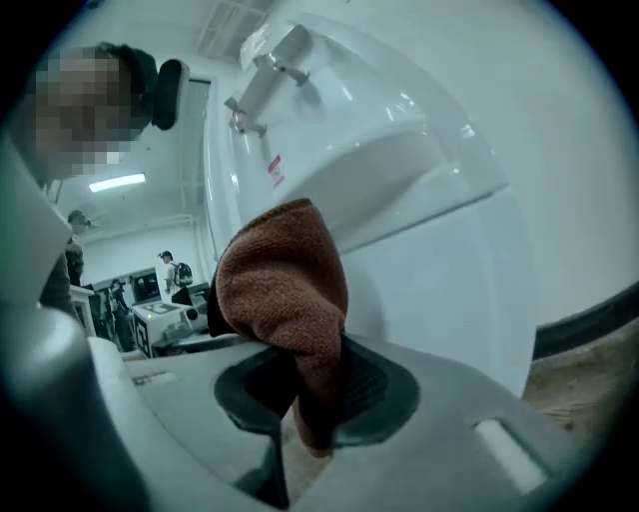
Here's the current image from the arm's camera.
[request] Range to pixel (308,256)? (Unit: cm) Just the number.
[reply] 8.8
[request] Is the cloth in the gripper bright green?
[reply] No, it's brown.
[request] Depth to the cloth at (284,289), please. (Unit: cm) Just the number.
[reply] 7.9
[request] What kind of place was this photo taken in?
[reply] It is an indoor room with white walls, a ceiling light and people and equipment in the background.
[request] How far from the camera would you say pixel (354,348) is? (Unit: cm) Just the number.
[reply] 7.4
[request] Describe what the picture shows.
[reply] A gripper holds a brown cloth in front of a white sink with metal taps, while people and equipment can be seen in the room to the left.
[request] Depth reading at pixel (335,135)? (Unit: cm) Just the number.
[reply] 12.1
